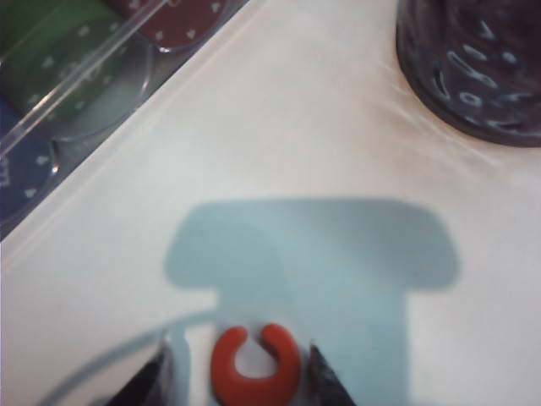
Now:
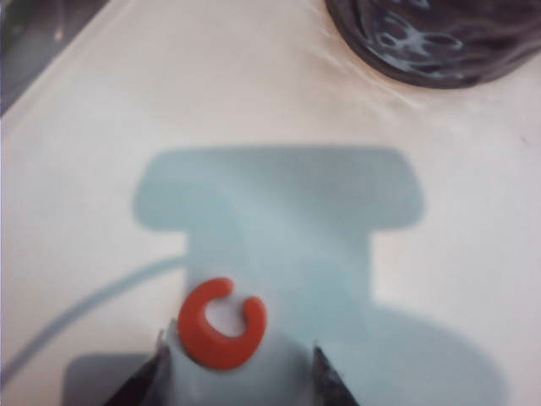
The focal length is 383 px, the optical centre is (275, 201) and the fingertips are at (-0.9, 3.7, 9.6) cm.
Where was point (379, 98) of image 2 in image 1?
[454, 154]
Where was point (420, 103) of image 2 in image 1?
[497, 160]
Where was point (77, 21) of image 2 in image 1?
[161, 75]
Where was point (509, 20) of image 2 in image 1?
out of view
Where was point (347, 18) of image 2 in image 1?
[424, 76]
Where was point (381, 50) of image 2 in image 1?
[461, 109]
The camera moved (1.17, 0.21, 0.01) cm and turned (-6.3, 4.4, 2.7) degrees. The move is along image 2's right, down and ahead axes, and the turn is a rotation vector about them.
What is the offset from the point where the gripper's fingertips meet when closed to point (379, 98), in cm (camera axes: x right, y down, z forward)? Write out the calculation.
In image 1: (454, 154)
Lens distortion: small
With the camera's turn undone = (454, 154) rotated by (6.3, -4.4, -2.7) degrees = (419, 105)
Disparity in x = 419 − 379 = 40 px
Pixels from centre = 419 − 275 = 144 px
Depth = (focal length × move right − pixels from centre × move ahead) ÷ disparity = (383 × 1.17 − 144 × 0.01) ÷ 40 = (448.11 − 1.44) ÷ 40 = 446.67 ÷ 40 = 11.2 cm
Right of the camera = (x − centre x) × depth ÷ focal length = (379 − 275) × 11.2 ÷ 383 = 3.0 cm
Down from the camera = (y − centre y) × depth ÷ focal length = (98 − 201) × 11.2 ÷ 383 = -3.0 cm
From the fingertips = (right, down, depth) − fingertips = (3.0, -3.0, 11.2) − (-0.9, 3.7, 9.6) = (3.9, -6.7, 1.6) cm
Would the fingertips close on that exact spot? no
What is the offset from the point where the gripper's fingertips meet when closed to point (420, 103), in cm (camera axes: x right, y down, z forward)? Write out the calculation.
In image 1: (497, 160)
Lens distortion: small
With the camera's turn undone = (497, 160) rotated by (6.3, -4.4, -2.7) degrees = (460, 110)
Disparity in x = 460 − 420 = 40 px
Pixels from centre = 460 − 275 = 185 px
Depth = (focal length × move right − pixels from centre × move ahead) ÷ disparity = (383 × 1.17 − 185 × 0.01) ÷ 40 = (448.11 − 1.85) ÷ 40 = 446.26 ÷ 40 = 11.2 cm
Right of the camera = (x − centre x) × depth ÷ focal length = (420 − 275) × 11.2 ÷ 383 = 4.2 cm
Down from the camera = (y − centre y) × depth ÷ focal length = (103 − 201) × 11.2 ÷ 383 = -2.9 cm
From the fingertips = (right, down, depth) − fingertips = (4.2, -2.9, 11.2) − (-0.9, 3.7, 9.6) = (5.1, -6.6, 1.6) cm
Would the fingertips close on that exact spot? no
